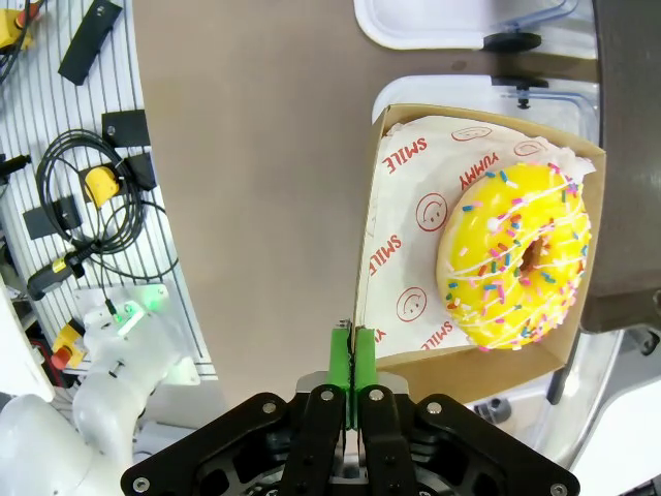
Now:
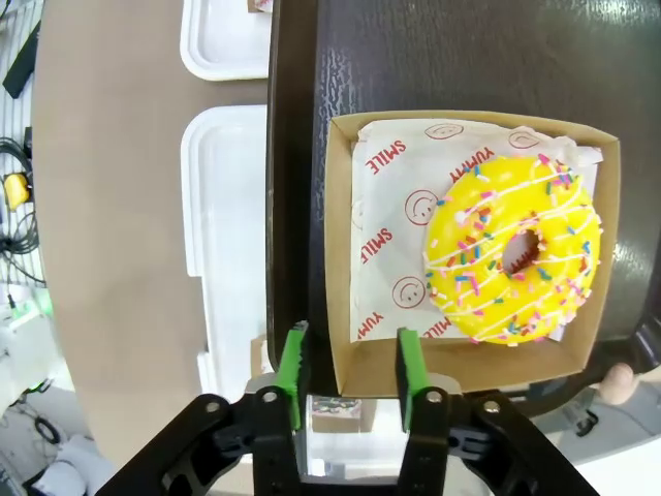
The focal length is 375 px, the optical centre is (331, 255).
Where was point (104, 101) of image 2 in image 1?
[251, 73]
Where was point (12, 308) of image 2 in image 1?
[113, 313]
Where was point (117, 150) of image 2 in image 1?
[276, 125]
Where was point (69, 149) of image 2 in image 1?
[207, 128]
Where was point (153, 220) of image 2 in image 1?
[328, 195]
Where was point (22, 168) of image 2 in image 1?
[105, 160]
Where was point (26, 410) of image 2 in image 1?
hidden
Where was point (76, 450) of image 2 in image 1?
[148, 437]
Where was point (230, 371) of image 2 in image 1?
hidden
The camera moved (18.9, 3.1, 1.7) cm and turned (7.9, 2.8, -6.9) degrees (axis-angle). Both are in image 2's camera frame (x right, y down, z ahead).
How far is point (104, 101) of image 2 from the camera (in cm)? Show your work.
In image 1: (251, 73)
Lens distortion: too large to triangulate
Estimated depth: about 36.6 cm
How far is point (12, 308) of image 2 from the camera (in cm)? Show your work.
In image 1: (113, 313)
Lens distortion: too large to triangulate
Estimated depth: about 54.5 cm
